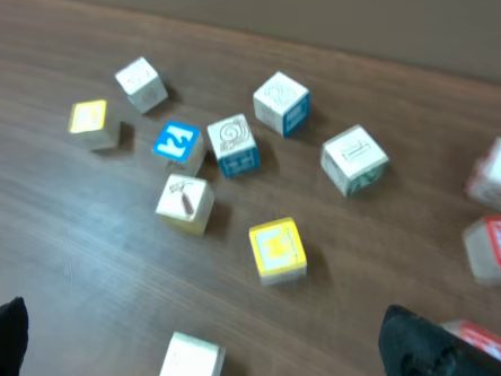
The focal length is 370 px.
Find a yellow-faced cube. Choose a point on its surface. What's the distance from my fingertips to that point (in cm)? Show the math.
Where the fingertips would meet: at (203, 323), depth ≈ 9.5 cm
Yellow-faced cube: at (277, 244), depth ≈ 23.0 cm
Ahead = object depth - fingertip depth = 23.0 - 9.5 = 13.5 cm
Right of the fingertips ≈ 4.6 cm
Down from the fingertips ≈ 0.0 cm
Straight-line distance = sqrt(ahead^2 + right^2 + down^2) = sqrt(13.5^2 + 4.6^2 + 0.0^2) = 14.3 cm
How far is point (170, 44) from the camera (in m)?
0.36
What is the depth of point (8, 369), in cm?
8.6
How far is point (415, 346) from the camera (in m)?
0.08
